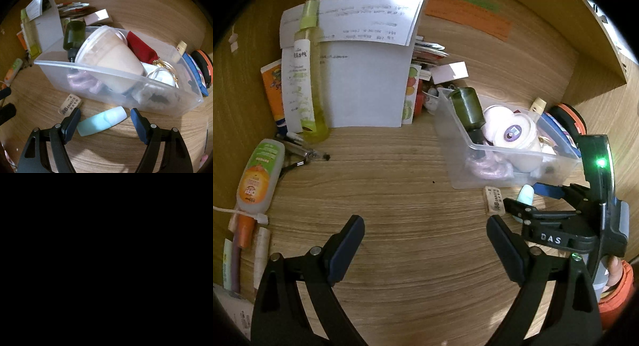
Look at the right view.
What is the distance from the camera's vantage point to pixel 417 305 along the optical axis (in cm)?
10.7

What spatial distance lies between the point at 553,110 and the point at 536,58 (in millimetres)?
182

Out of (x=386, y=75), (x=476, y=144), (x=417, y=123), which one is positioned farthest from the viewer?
(x=417, y=123)

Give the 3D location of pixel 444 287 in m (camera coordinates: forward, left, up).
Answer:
(0.122, -0.017, -0.104)

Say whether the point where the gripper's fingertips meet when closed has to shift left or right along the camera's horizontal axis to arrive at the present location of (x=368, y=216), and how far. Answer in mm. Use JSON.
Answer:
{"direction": "left", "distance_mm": 59}

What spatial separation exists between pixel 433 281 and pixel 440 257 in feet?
0.085

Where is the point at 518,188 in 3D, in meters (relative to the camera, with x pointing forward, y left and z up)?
(0.230, -0.148, -0.024)

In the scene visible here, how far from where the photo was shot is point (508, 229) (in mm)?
86

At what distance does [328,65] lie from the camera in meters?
0.169

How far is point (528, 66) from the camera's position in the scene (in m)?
0.315

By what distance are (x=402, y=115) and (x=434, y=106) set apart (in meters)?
0.070

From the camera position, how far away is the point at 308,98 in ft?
0.522

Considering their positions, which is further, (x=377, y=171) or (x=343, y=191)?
(x=377, y=171)

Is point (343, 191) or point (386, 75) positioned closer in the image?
point (343, 191)

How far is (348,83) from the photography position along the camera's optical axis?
19.9cm

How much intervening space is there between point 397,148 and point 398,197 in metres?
0.085

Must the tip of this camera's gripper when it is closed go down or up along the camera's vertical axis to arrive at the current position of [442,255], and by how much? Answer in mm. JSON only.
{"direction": "down", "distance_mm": 45}

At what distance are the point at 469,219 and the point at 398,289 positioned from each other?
0.109 m

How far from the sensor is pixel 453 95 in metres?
0.196

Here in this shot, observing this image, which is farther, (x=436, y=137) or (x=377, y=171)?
(x=436, y=137)

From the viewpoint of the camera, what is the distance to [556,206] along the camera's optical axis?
0.718 ft

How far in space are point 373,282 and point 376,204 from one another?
3.27 inches

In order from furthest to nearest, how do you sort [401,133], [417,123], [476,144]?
[417,123], [401,133], [476,144]

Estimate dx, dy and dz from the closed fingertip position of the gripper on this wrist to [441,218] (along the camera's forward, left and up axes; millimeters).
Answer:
(42, -17, -14)

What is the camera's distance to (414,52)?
19.5cm

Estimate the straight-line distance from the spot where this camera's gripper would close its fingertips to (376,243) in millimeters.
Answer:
57

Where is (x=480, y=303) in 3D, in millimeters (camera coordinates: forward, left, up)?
(113, -52, -123)
